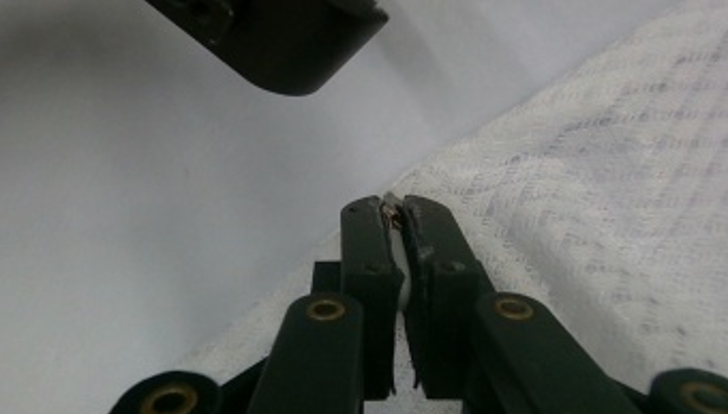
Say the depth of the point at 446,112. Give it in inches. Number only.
5.0
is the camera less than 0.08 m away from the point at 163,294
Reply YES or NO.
NO.
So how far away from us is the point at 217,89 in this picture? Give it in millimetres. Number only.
149
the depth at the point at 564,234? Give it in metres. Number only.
0.103
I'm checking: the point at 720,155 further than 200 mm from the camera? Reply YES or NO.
NO.
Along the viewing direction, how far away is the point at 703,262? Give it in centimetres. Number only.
9.5
